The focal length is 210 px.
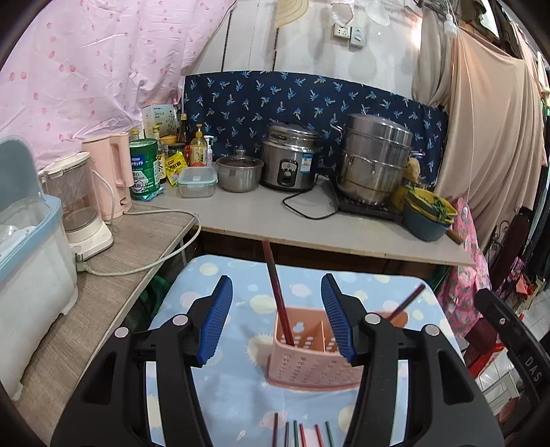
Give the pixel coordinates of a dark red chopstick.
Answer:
[276,292]

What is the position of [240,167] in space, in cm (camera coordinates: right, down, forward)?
(-12.8, -20.0, 73.6)

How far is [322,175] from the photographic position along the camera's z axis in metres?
1.106

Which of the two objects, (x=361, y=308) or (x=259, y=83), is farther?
(x=259, y=83)

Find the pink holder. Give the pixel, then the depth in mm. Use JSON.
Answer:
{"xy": [309, 364], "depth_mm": 214}

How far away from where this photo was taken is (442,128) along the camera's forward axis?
796mm

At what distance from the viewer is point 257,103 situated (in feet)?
3.039

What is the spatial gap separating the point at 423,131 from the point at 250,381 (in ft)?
4.021

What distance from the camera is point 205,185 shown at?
0.696m

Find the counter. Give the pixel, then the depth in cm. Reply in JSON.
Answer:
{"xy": [275, 220], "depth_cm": 65.3}

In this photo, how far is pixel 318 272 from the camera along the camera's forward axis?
0.520 m

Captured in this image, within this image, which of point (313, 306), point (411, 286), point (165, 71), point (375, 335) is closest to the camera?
point (375, 335)

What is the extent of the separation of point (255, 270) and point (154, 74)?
914mm

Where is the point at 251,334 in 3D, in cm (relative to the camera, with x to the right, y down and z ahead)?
(-4.4, 20.4, 34.9)

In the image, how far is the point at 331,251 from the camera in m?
0.608

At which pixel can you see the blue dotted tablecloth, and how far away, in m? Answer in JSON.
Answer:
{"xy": [240, 389], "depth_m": 0.251}

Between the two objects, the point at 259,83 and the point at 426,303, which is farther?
the point at 259,83

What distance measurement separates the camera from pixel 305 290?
0.462m

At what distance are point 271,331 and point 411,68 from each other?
1436 millimetres

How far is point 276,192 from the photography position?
0.852 metres

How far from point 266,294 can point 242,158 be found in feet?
1.759
